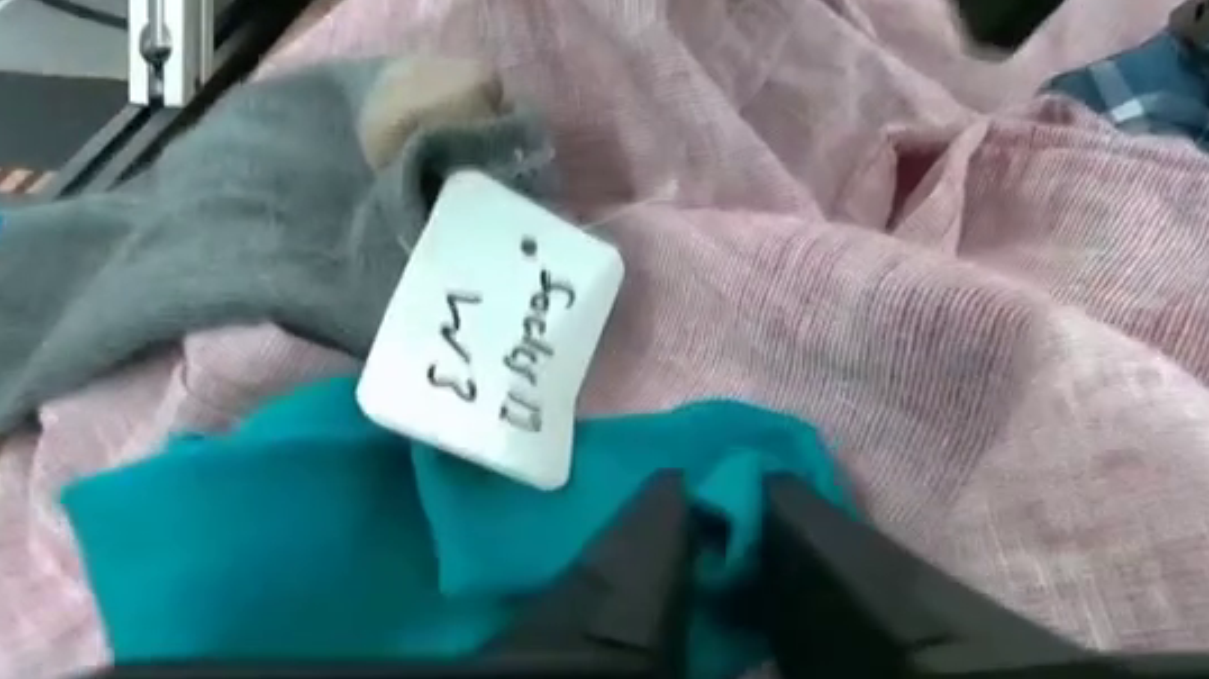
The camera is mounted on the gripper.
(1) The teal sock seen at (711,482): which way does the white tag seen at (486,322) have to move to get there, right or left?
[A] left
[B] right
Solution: B
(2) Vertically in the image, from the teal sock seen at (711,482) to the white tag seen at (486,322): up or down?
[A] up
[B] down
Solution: A
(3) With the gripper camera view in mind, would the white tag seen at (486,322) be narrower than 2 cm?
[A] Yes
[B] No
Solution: B
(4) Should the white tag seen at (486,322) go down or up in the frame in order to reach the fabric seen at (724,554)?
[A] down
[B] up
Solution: A
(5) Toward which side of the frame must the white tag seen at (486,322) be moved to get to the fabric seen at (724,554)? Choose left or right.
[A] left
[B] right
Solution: B
